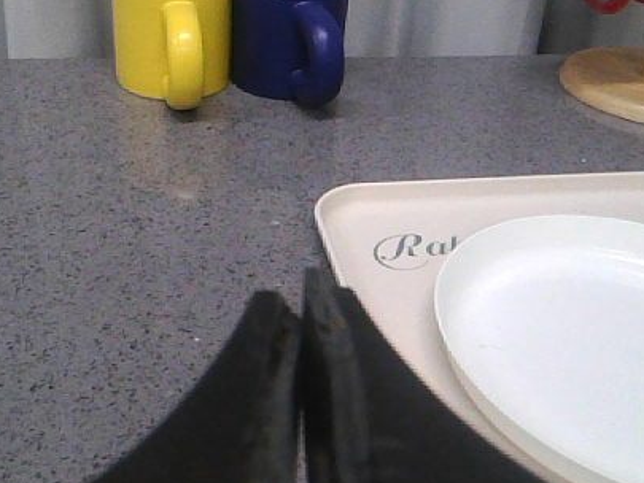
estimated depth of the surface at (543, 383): 0.347 metres.
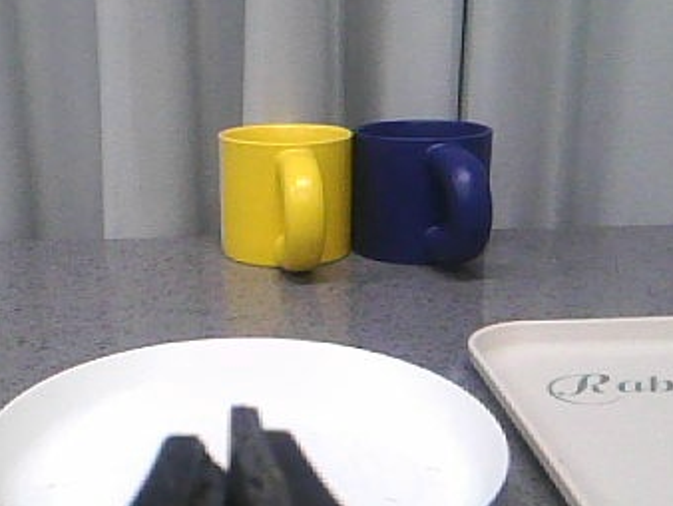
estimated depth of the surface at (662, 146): 0.725 metres.
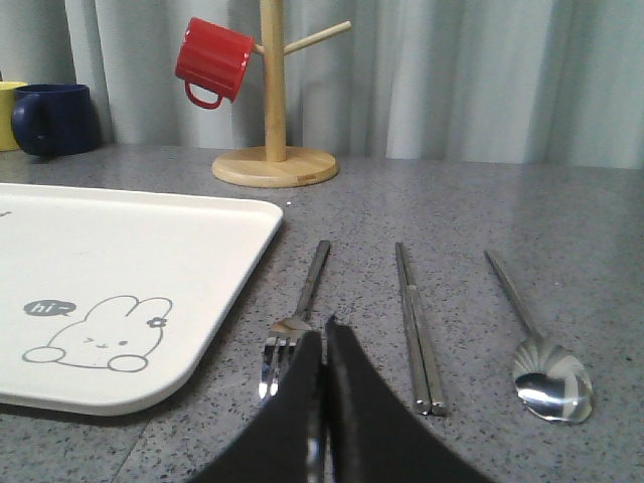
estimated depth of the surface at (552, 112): 0.619 metres.
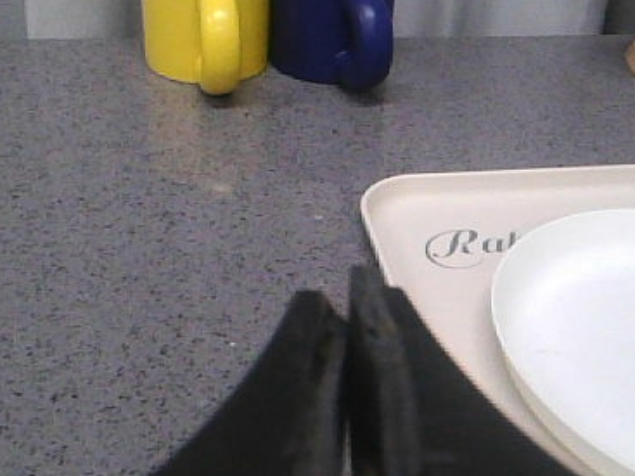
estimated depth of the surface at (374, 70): 0.538 metres.
